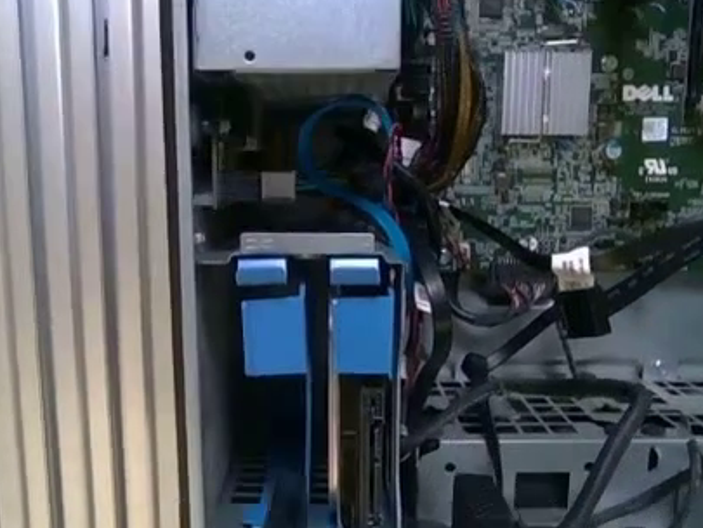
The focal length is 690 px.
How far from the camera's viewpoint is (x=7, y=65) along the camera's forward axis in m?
0.363

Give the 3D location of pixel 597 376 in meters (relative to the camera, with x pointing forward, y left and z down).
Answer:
(0.386, -0.138, 0.063)

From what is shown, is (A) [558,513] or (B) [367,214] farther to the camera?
(A) [558,513]

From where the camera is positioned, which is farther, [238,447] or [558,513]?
[238,447]

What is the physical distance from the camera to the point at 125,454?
0.393m

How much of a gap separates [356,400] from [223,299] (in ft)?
0.203

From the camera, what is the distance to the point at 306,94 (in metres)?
0.260

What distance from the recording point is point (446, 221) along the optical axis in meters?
0.361

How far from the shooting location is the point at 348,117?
29.0cm

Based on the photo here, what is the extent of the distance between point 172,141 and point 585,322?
0.430 ft

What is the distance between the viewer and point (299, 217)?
28.0cm

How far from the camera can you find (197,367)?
21.9 centimetres

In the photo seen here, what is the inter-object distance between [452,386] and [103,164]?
0.737 ft

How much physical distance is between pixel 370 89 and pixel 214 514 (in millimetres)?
175

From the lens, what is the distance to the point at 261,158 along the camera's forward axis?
0.283 metres

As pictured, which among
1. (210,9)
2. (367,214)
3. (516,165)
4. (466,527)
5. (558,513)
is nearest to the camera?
(466,527)

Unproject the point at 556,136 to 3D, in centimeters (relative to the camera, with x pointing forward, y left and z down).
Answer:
(35.7, -10.5, -6.5)
